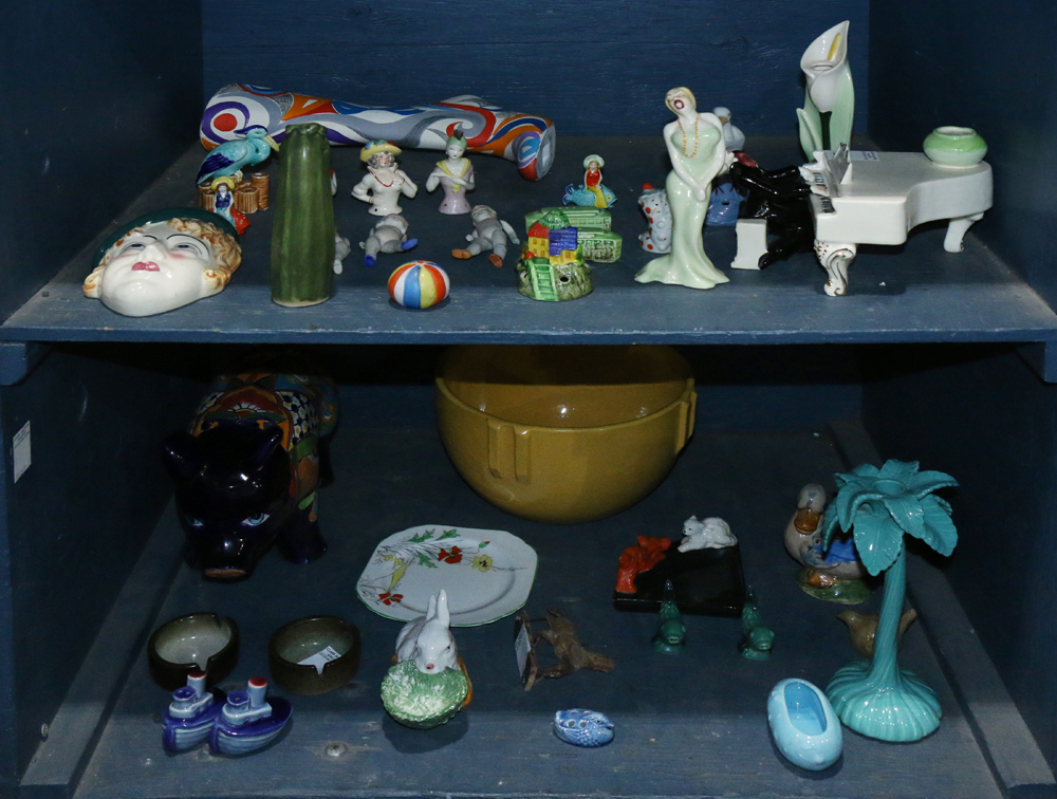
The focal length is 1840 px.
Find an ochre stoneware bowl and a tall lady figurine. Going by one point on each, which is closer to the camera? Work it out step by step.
Ochre stoneware bowl: at (563, 424), depth ≈ 200.8 cm
Tall lady figurine: at (690, 192), depth ≈ 166.4 cm
Compare the depths: 166.4 < 200.8
Answer: tall lady figurine
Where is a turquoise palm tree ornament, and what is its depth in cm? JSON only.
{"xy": [879, 552], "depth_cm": 165.4}
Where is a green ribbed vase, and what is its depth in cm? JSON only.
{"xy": [303, 220], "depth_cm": 161.3}
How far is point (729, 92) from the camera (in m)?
2.144
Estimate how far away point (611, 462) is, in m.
1.957
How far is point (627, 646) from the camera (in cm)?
186.1
